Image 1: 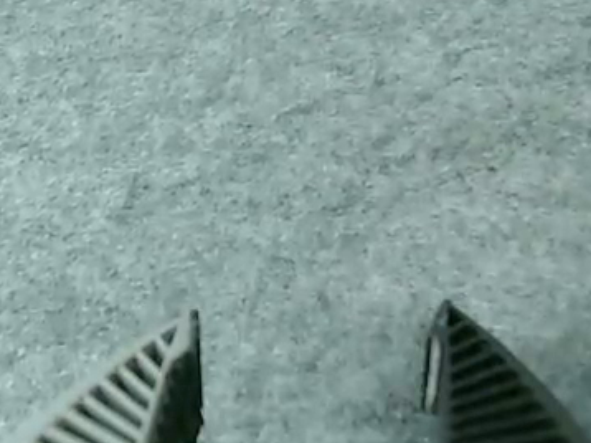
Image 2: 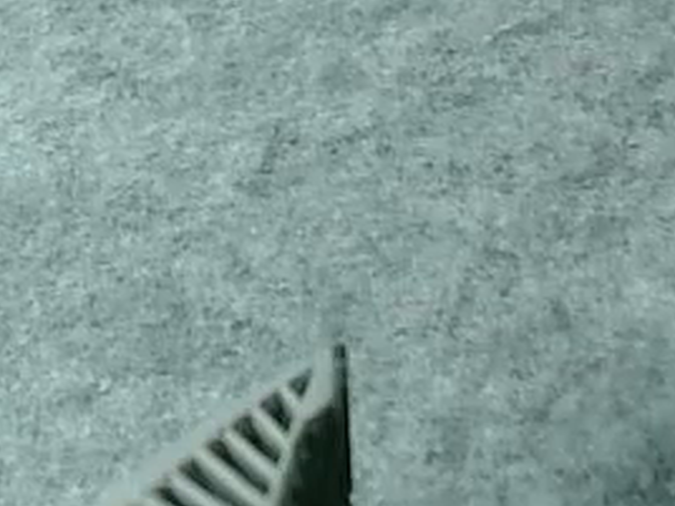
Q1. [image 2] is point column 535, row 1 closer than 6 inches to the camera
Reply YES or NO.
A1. NO.

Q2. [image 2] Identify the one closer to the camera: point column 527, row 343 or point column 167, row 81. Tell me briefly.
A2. point column 527, row 343

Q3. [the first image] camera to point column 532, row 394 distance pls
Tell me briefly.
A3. Around 4.0 inches.

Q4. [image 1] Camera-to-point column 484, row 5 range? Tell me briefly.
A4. Around 10.1 inches.

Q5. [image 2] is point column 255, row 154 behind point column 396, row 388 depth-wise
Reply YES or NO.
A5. YES.

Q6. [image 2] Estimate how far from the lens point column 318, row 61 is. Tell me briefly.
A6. 10.2 inches or so.

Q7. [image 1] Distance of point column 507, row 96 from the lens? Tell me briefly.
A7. It's 9.2 inches away.

